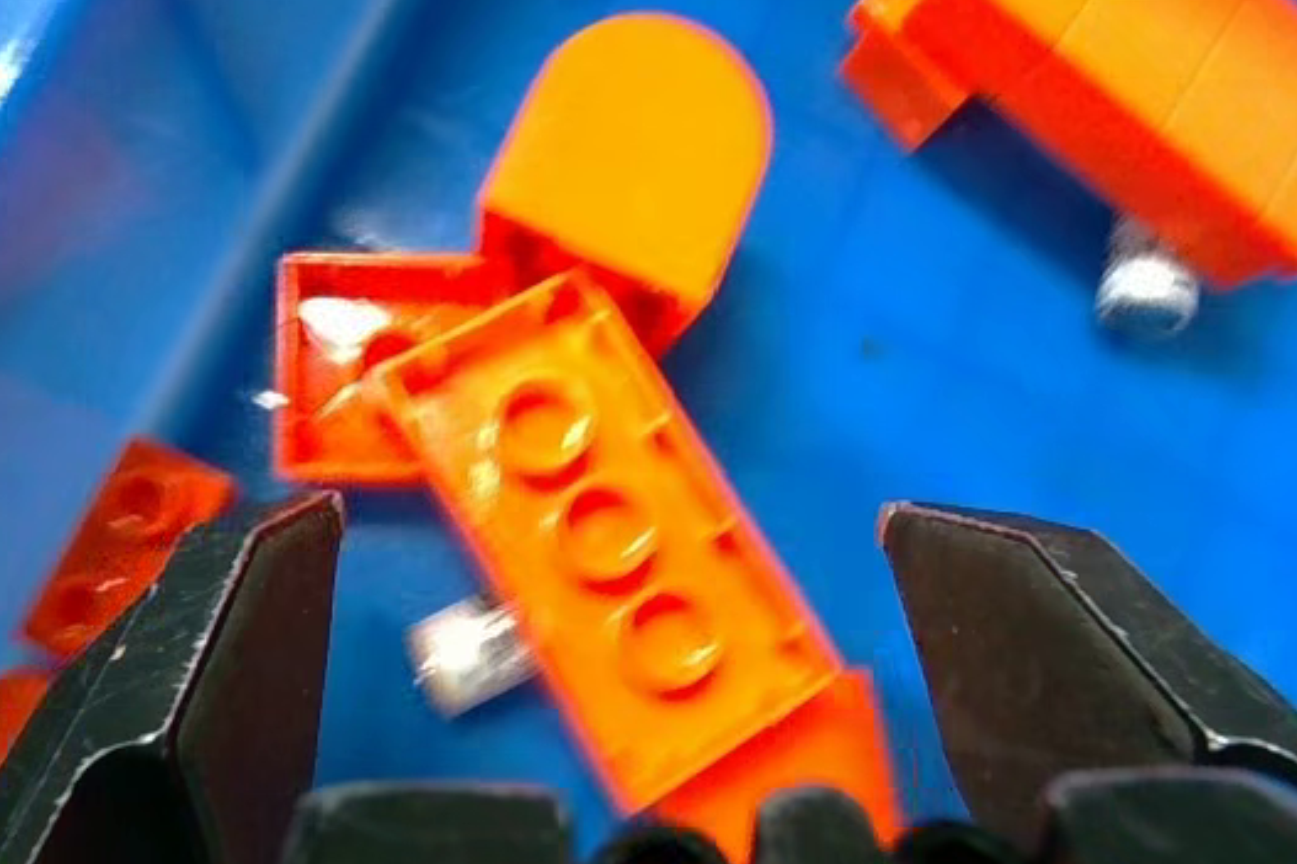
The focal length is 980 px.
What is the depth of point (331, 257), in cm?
12.0
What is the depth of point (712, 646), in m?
0.11
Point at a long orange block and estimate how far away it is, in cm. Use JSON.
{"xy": [675, 641], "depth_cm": 10.8}
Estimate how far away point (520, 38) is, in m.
0.14
